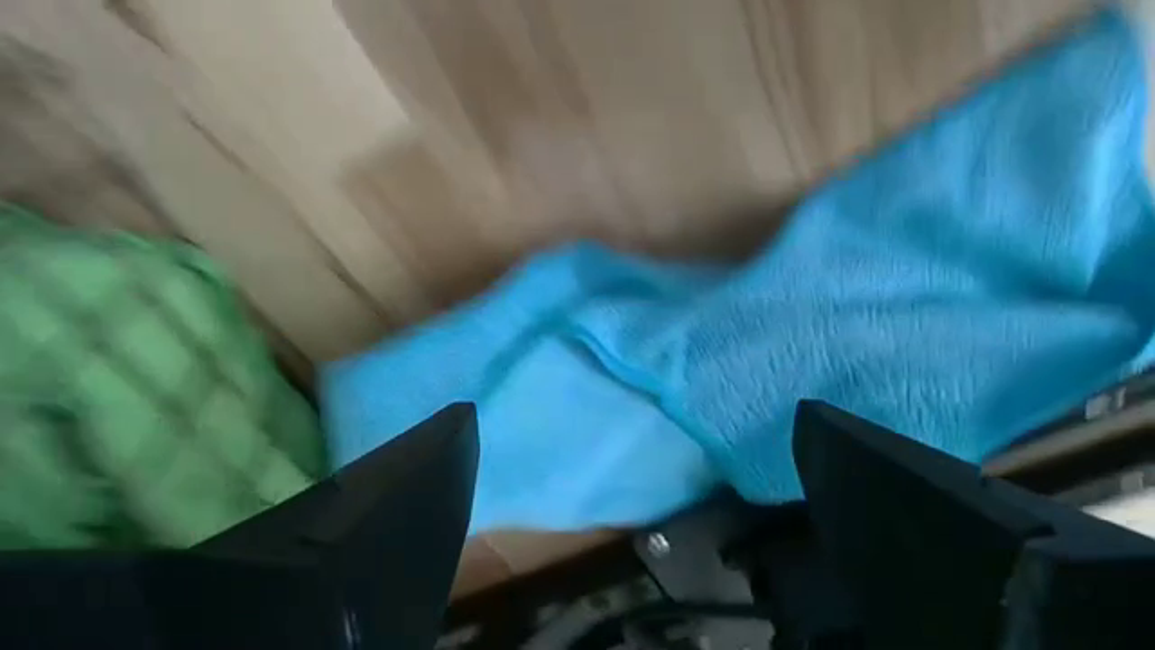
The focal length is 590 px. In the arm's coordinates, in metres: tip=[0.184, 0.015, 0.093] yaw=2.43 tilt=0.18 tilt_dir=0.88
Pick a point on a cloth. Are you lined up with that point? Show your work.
Cloth: at (163, 439)
Where the gripper would land: (619, 218)
Gap right in the picture ~ -0.128 m
Gap up in the picture ~ -0.037 m
Picture right, in the arm's axes = (cos(yaw), sin(yaw)) = (cos(2.43), sin(2.43)) = (-0.757, 0.653)
Picture up, in the arm's axes = (-sin(yaw), cos(yaw)) = (-0.653, -0.757)
Move = gap right * picture right + gap up * picture up = -0.128 * (-0.757, 0.653) + (-0.037) * (-0.653, -0.757) = (0.121, -0.056) m
New position = tip + move = (0.184, 0.015) + (0.121, -0.056) = (0.305, -0.041) m
Length of the move = sqrt(0.121**2 + (-0.056)**2) = 0.133 m
Lined up (within 0.02 m)? 0.133 >= 0.02, so no
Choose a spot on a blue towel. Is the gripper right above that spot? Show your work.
Blue towel: at (941, 307)
Where the gripper would land: (619, 218)
Gap right in the picture ~ 0.111 m
Gap up in the picture ~ -0.027 m
Picture right, in the arm's axes = (cos(yaw), sin(yaw)) = (cos(2.43), sin(2.43)) = (-0.757, 0.653)
Picture up, in the arm's axes = (-sin(yaw), cos(yaw)) = (-0.653, -0.757)
Move = gap right * picture right + gap up * picture up = 0.111 * (-0.757, 0.653) + (-0.027) * (-0.653, -0.757) = (-0.066, 0.093) m
New position = tip + move = (0.184, 0.015) + (-0.066, 0.093) = (0.118, 0.108) m
Length of the move = sqrt((-0.066)**2 + 0.093**2) = 0.114 m
Lined up (within 0.02 m)? 0.114 >= 0.02, so no
